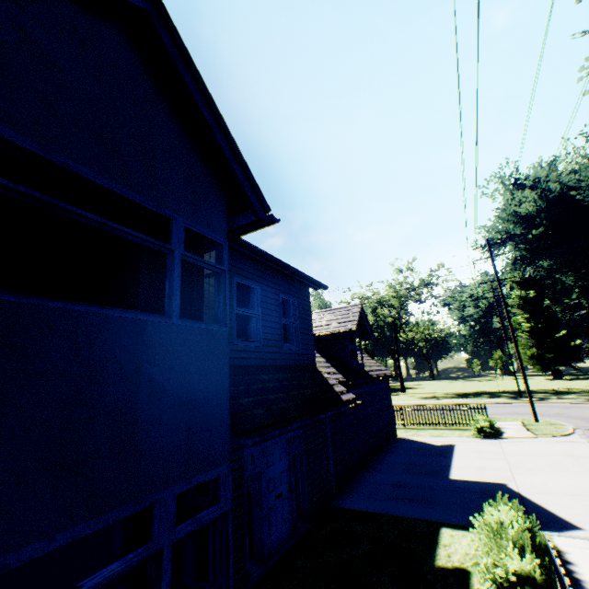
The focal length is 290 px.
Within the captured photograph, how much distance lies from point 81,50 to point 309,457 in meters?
9.42

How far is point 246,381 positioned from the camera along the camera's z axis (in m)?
6.04

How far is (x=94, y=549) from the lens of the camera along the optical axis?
720 centimetres

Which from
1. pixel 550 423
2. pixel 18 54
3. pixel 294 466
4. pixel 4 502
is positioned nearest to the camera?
pixel 4 502

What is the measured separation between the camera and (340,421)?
10.7 meters

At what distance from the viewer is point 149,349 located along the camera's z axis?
351cm

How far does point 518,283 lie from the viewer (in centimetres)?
5838

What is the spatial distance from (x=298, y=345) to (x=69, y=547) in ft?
25.2

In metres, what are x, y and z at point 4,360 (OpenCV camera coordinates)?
(-2.36, 0.53, 2.39)

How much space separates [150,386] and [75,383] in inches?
31.3

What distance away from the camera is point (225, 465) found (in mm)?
4160

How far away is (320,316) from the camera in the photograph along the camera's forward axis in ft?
49.8

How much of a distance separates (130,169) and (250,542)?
7.28 meters

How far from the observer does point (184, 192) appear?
14.8ft

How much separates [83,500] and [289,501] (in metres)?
5.80

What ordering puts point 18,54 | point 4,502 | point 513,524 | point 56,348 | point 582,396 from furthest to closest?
point 582,396 → point 513,524 → point 18,54 → point 56,348 → point 4,502

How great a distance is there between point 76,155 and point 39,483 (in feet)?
10.4

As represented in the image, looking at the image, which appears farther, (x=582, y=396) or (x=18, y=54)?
(x=582, y=396)

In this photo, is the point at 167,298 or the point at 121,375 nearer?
the point at 121,375

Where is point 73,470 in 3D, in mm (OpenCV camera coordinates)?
(-1985, 1580, 2641)

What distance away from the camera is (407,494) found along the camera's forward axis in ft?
29.5

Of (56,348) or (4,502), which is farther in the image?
(56,348)

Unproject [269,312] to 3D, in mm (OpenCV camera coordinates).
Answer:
(-688, 488, 8000)
